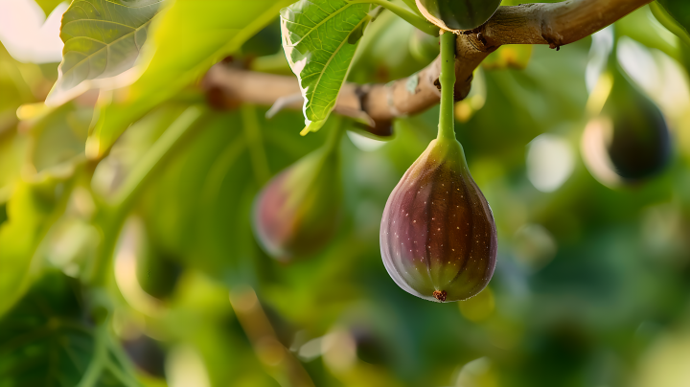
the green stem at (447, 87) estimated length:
3.2 cm
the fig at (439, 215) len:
8.2 cm
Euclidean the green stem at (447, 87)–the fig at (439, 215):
3.8 cm
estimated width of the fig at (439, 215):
3.4 cm
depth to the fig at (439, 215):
25.2 cm
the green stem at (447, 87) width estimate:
0.4 cm
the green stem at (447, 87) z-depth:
24.9 cm
